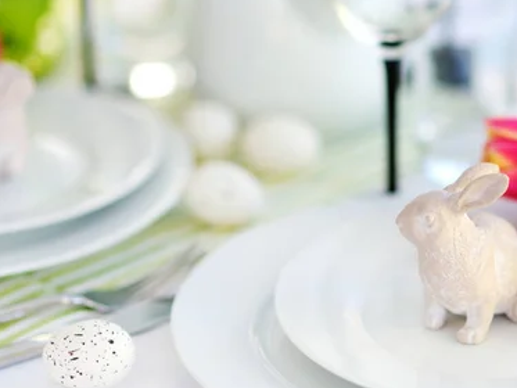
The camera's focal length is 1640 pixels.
Estimate the camera's range to the black glass stem at (392, 121). -> 102 centimeters
Tell me how far into the scene the stack of white plates at (401, 374) sits, measured from the camera. -> 78 centimeters
What is the distance between the camera and the decorative egg at (89, 355)? -> 80 centimeters
